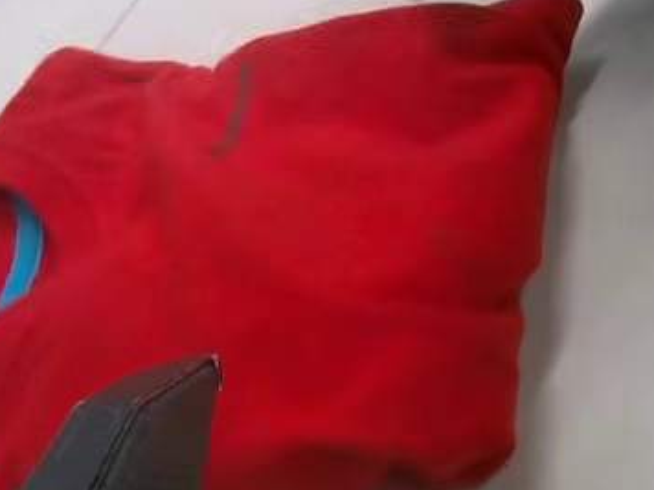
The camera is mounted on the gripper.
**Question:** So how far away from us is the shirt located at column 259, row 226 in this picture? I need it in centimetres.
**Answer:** About 19.0 cm.

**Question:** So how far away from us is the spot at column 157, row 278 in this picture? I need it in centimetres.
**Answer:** About 20.3 cm.

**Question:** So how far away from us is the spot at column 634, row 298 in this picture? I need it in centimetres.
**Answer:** About 16.3 cm.

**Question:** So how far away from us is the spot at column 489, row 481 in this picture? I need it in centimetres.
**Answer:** About 14.3 cm.

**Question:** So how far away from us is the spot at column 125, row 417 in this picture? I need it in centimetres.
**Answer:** About 7.2 cm.

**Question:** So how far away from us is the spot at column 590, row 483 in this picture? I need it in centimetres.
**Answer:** About 13.5 cm.

